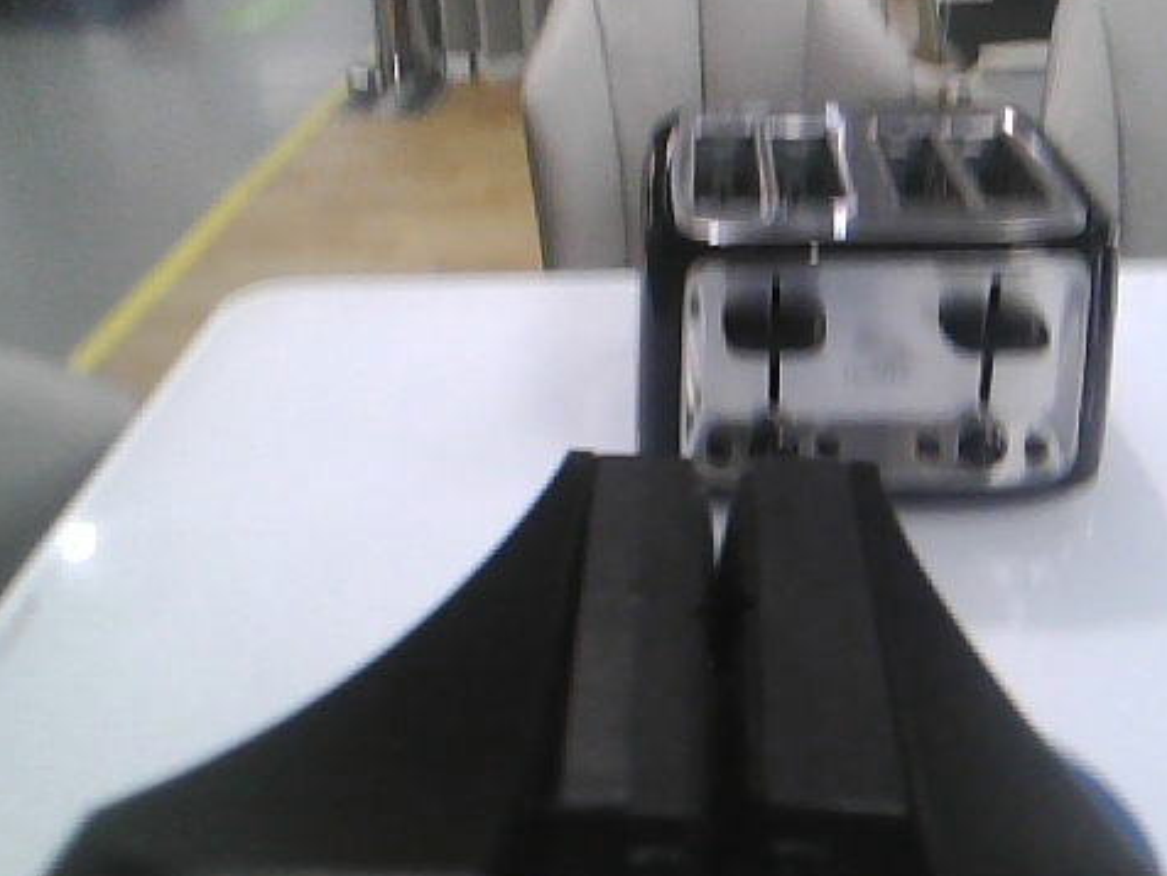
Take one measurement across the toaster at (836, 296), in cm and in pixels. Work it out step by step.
Actual size: about 24.9 cm
Endpoints: (644, 294), (1112, 301)
Size in pixels = sqrt((1112 - 644)^2 + (301 - 294)^2) = 468 px
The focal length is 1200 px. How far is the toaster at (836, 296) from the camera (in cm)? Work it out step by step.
Distance from the camera = focal length * actual size / size in pixels = 1200 * 24.9 / 468 = 63.8 cm
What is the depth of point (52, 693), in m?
0.57
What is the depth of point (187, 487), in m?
0.72
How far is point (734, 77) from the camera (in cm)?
156.8
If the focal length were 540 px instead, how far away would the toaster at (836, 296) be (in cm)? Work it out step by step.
Distance from the camera = focal length * actual size / size in pixels = 540 * 24.9 / 468 = 28.7 cm
